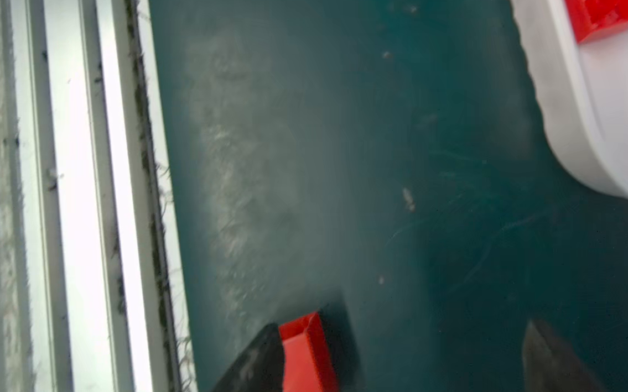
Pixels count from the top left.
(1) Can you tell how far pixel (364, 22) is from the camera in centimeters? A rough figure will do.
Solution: 20 cm
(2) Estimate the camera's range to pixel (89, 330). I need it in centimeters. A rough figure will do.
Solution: 23 cm
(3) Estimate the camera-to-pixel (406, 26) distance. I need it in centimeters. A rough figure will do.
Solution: 20 cm
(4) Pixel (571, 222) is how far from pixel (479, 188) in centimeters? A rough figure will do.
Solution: 5 cm
